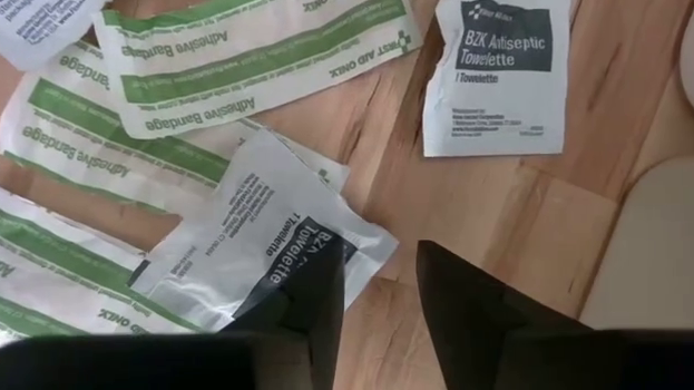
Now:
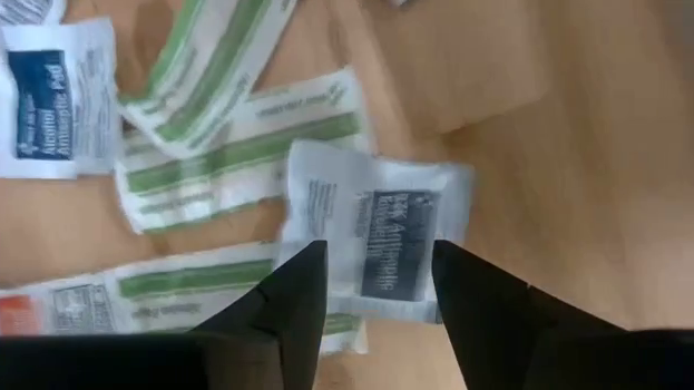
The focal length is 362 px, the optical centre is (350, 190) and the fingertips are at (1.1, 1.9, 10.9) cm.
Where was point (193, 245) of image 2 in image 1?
[59, 205]
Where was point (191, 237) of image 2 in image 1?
[64, 196]
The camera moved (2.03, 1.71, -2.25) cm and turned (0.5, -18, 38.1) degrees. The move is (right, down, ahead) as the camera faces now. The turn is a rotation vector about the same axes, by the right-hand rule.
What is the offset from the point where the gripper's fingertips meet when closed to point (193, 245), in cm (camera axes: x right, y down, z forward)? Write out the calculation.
In image 1: (59, 205)
Lens distortion: small
Corrected for the turn = (59, 205) rotated by (-0.5, 18, -38.1) degrees = (263, 322)
Shift in y = 322 - 245 = 77 px
Pixels from centre = 322 - 190 = 132 px
Depth = (focal length * move down - pixels from centre * move ahead) / shift = (362 * 1.71 - 132 * (-2.25)) / 77 = (619.02 - (-297)) / 77 = 916.02 / 77 = 11.9 cm
Right of the camera = (x - centre x) * depth / focal length = (193 - 350) * 11.9 / 362 = -5.2 cm
Down from the camera = (y - centre y) * depth / focal length = (245 - 190) * 11.9 / 362 = 1.8 cm
Offset = (right, down, depth) - fingertips = (-5.2, 1.8, 11.9) - (1.1, 1.9, 10.9) = (-6.3, -0.1, 1.0) cm
Between the fingers? no
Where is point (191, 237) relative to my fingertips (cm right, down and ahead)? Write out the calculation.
In image 1: (64, 196)
Lens distortion: small
Corrected for the turn = (64, 196) rotated by (-0.5, 18, -38.1) degrees = (262, 314)
Shift in y = 314 - 237 = 77 px
Pixels from centre = 314 - 190 = 124 px
Depth = (focal length * move down - pixels from centre * move ahead) / shift = (362 * 1.71 - 124 * (-2.25)) / 77 = (619.02 - (-279)) / 77 = 898.02 / 77 = 11.7 cm
Right of the camera = (x - centre x) * depth / focal length = (191 - 350) * 11.7 / 362 = -5.1 cm
Down from the camera = (y - centre y) * depth / focal length = (237 - 190) * 11.7 / 362 = 1.5 cm
Offset = (right, down, depth) - fingertips = (-5.1, 1.5, 11.7) - (1.1, 1.9, 10.9) = (-6.2, -0.4, 0.8) cm
Between the fingers? no
